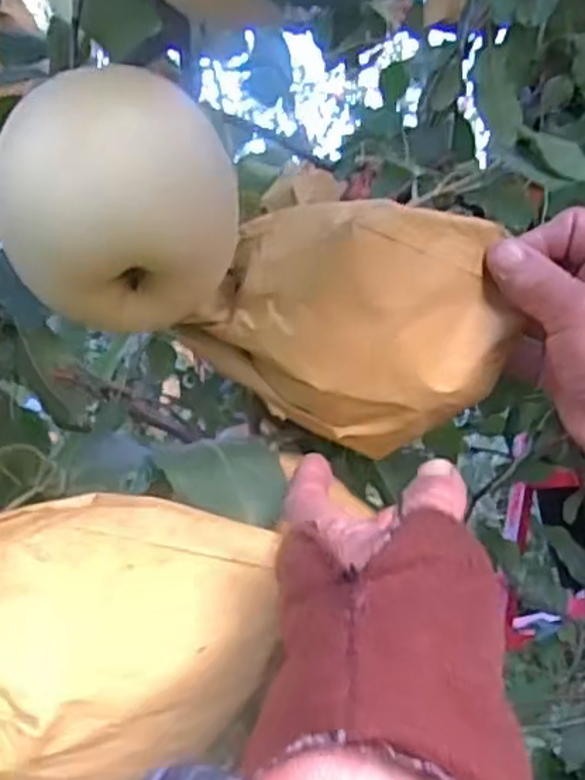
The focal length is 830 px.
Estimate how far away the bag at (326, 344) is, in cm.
32.6
